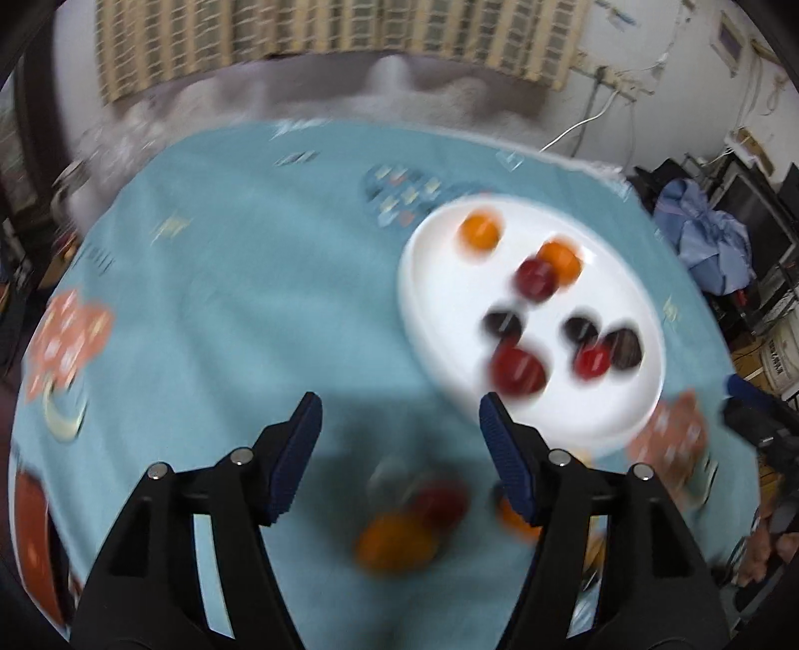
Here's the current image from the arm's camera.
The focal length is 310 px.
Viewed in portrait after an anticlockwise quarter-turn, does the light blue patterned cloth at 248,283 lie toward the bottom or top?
bottom

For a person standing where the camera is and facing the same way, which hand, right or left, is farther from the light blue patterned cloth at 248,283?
right

